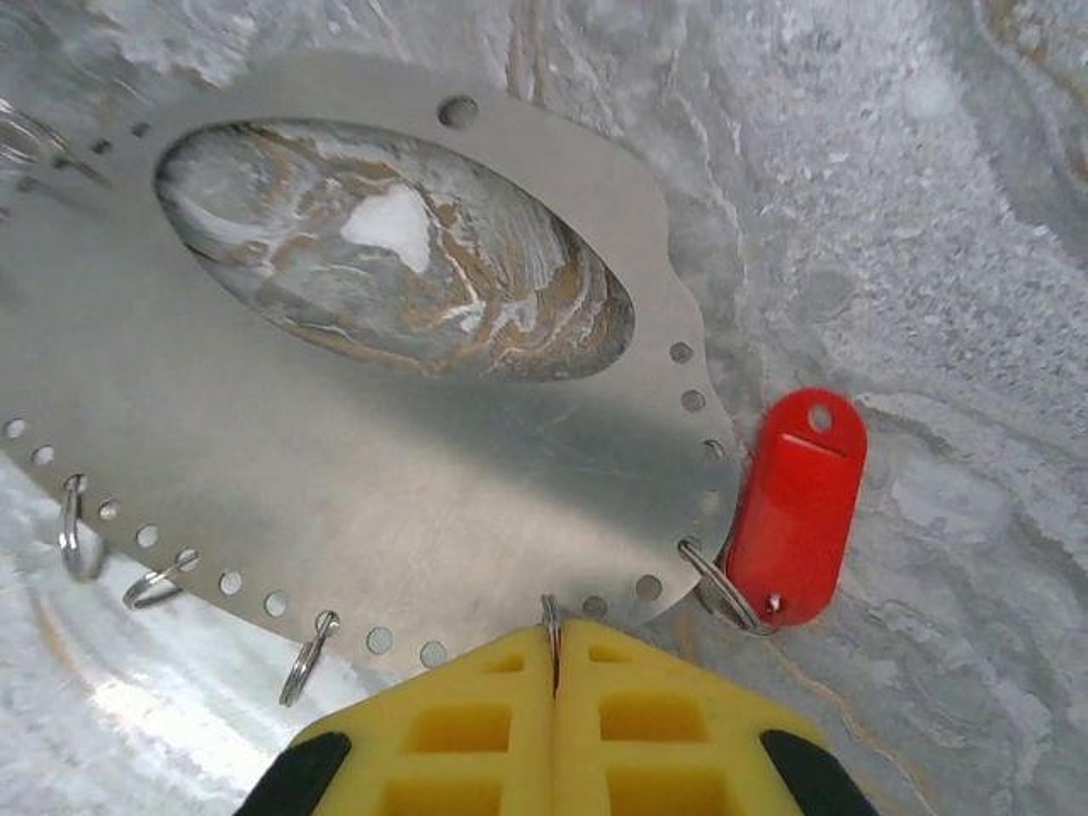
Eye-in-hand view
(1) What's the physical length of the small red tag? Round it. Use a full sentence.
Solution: At its longest, the small red tag measures roughly 5 centimetres.
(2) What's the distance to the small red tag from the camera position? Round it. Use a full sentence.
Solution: The depth of the small red tag is 13 centimetres.
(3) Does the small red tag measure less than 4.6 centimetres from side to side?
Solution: Yep
